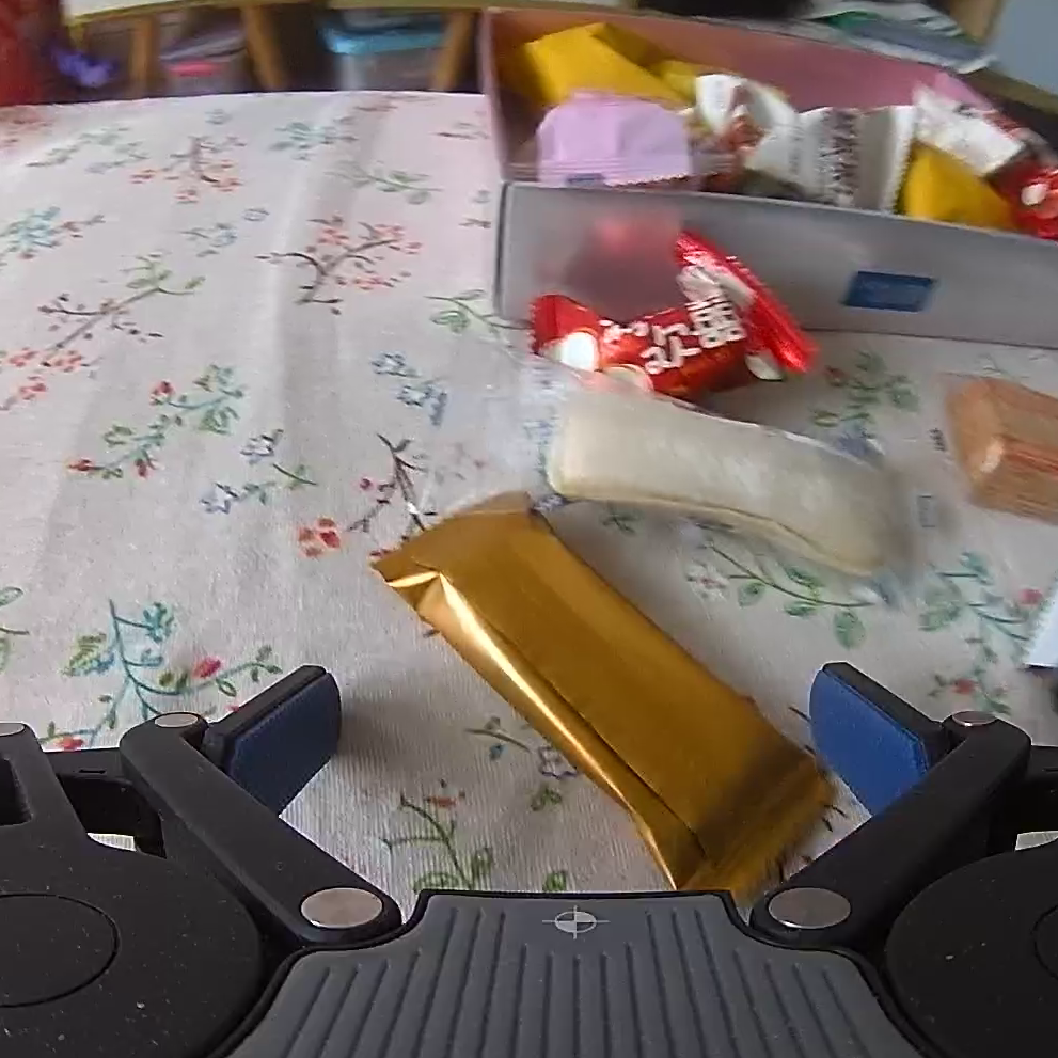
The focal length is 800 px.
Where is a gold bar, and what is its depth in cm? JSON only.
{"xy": [588, 665], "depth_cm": 15.4}
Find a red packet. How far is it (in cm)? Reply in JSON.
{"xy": [674, 334], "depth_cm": 19.8}
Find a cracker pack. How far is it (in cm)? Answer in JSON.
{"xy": [1021, 446], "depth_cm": 19.3}
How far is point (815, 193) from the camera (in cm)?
23.8
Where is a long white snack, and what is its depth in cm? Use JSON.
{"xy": [716, 484], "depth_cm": 17.6}
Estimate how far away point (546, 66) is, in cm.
29.3
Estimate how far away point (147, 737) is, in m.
0.086
